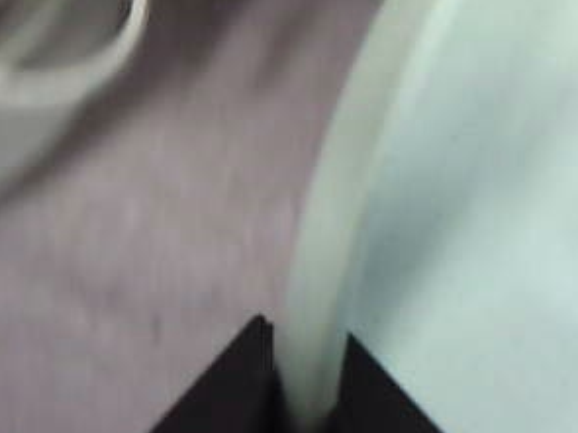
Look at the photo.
(1) camera to point (77, 116) distance pls
Solution: Roughly 40.8 cm.
(2) Distance, point (304, 300) to point (77, 232)?
Solution: Roughly 30.9 cm.
(3) Where along the depth axis is point (498, 134), counting from the camera?
Solution: Roughly 14.3 cm.
(4) How much farther off is point (77, 232) than point (439, 57)?
Solution: Roughly 26.8 cm.
